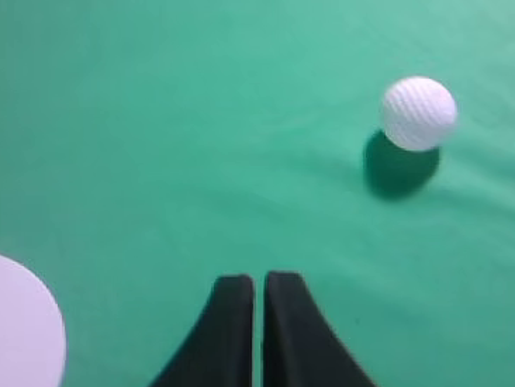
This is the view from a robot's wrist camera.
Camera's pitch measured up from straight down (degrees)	30°
